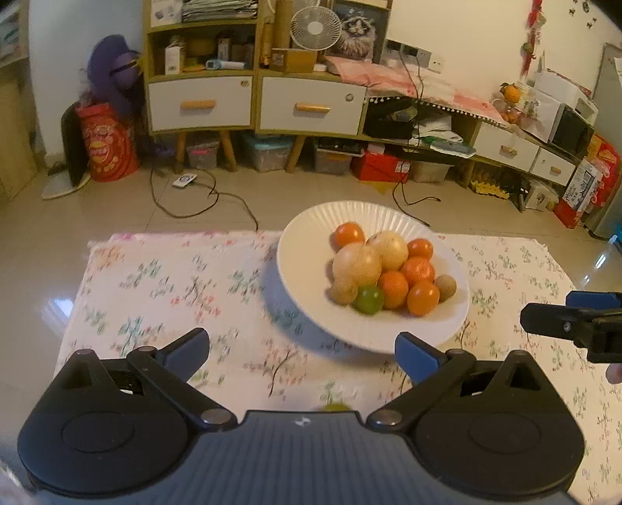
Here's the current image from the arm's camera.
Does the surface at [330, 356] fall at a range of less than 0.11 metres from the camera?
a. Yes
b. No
b
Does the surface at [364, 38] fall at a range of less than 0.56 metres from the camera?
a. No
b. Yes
a
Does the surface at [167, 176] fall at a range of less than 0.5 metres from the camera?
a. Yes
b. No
b
